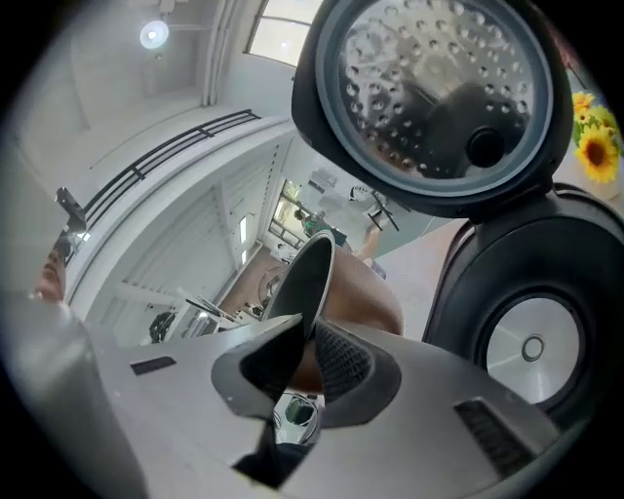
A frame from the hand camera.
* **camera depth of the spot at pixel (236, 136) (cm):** 176.6
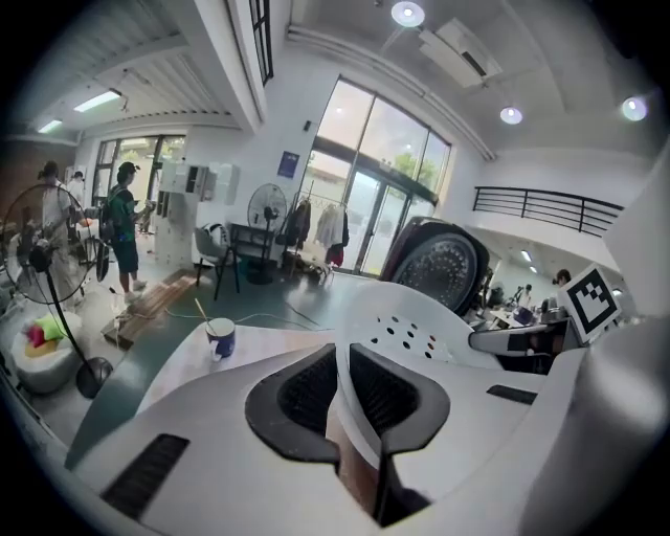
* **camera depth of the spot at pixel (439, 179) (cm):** 359.8
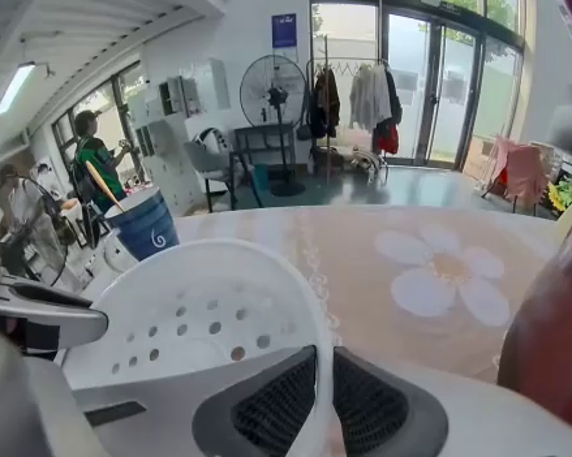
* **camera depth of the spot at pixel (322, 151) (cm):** 248.1
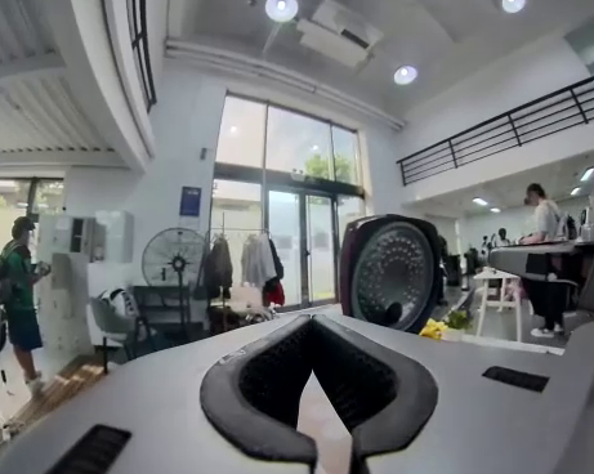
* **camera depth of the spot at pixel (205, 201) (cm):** 280.8
